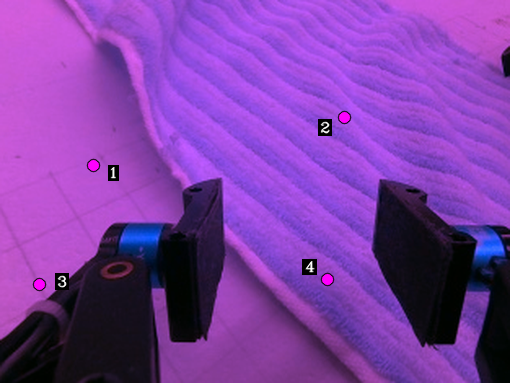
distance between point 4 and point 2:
93 mm
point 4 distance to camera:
130 mm
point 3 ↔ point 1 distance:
53 mm
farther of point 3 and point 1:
Point 1
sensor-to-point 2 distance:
186 mm
